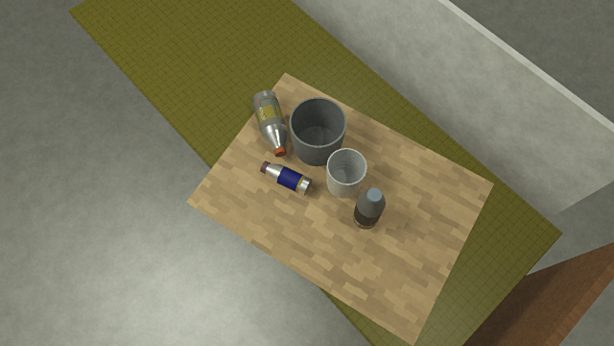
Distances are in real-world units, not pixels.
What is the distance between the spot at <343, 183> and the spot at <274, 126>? 22 centimetres.
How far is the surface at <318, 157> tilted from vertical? 3°.
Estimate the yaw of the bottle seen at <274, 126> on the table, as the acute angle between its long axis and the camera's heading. 17°.
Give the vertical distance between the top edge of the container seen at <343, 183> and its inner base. 11 centimetres.
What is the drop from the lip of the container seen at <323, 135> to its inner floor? 12 centimetres.
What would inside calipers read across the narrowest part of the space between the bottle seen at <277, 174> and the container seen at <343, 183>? 3 centimetres.
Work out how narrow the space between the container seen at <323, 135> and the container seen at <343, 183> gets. 1 centimetre.
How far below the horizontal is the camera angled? 68°.
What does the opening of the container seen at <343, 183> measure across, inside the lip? 8 centimetres.
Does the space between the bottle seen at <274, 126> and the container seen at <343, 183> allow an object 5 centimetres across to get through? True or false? True.
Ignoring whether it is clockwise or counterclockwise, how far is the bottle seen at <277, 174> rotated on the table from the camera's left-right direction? 27°.
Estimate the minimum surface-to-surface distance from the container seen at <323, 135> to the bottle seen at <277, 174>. 4 centimetres.
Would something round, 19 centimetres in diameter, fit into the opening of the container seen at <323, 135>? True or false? False.
